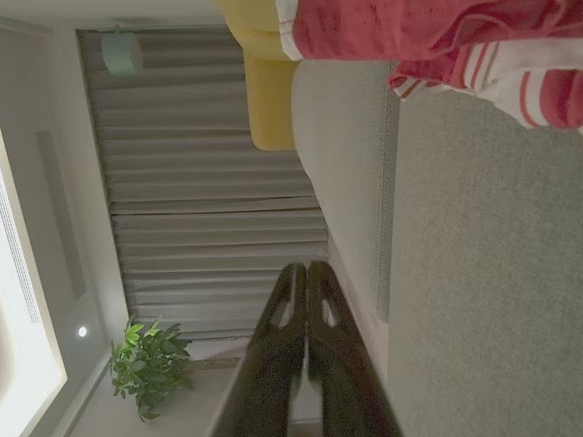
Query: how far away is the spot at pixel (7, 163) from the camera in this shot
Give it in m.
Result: Somewhere near 2.701 m.
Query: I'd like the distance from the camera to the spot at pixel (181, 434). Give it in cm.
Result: 306.5 cm or so.
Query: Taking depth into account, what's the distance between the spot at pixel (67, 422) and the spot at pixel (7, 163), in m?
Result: Somewhere around 2.055 m.
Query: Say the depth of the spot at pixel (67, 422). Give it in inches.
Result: That's 126.6 in.
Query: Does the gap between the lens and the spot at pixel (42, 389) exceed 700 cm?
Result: No.
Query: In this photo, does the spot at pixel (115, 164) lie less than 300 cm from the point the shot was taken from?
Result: No.
